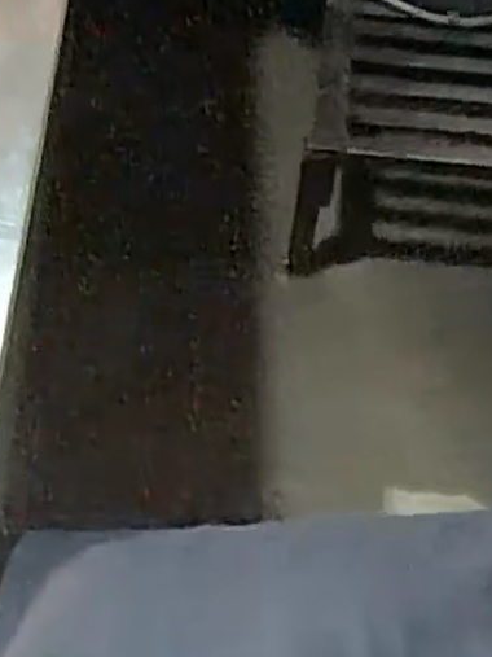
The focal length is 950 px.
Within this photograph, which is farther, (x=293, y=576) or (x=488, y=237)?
(x=488, y=237)

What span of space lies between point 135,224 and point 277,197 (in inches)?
8.18

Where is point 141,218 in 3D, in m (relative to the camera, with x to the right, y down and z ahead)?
(-0.141, -0.150, 1.281)

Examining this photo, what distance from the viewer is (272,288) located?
1327mm

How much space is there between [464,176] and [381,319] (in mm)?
227

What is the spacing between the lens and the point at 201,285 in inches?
52.01

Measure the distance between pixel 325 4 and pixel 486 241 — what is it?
15.67 inches

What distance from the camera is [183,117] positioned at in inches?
49.82

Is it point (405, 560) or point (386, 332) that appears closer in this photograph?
point (405, 560)

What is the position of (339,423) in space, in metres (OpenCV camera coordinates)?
(0.129, 0.127, 1.350)

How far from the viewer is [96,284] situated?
128.1cm

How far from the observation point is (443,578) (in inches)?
14.91

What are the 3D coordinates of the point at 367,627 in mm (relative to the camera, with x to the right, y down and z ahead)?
(44, 107, 364)

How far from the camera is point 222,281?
1320 mm

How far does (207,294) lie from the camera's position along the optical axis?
1327 millimetres

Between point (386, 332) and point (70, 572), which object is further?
point (386, 332)

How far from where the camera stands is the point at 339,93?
46.78 inches

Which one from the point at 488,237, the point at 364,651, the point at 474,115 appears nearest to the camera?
the point at 364,651

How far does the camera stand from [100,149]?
123.8 centimetres

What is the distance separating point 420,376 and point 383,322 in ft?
0.295

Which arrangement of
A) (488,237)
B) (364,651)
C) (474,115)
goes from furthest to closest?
1. (488,237)
2. (474,115)
3. (364,651)

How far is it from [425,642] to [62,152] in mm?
957

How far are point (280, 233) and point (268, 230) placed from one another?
18 millimetres
